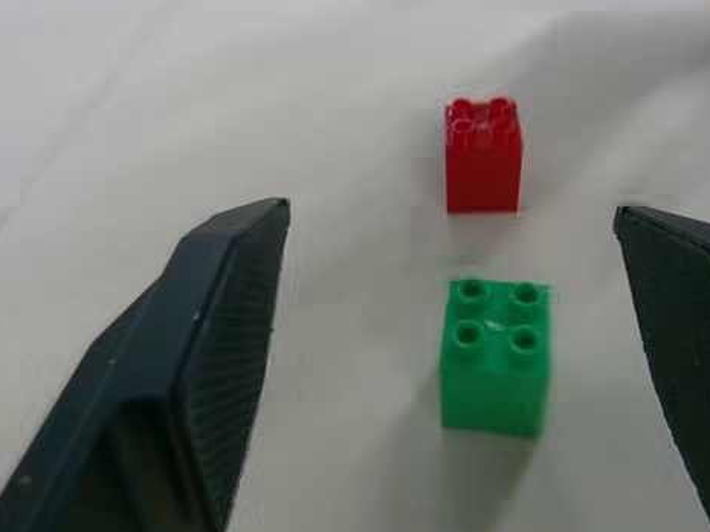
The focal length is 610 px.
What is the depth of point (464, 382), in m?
0.171
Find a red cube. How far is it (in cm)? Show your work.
Location: (483, 135)
Endpoints: (483, 103), (483, 211)
Span in pixels = 211 - 103 = 108 px
Actual span ≈ 4.7 cm
Depth = focal length · actual span / span in pixels = 610 · 4.7 / 108 = 26.5 cm
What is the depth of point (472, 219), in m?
0.260
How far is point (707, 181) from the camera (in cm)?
26.4
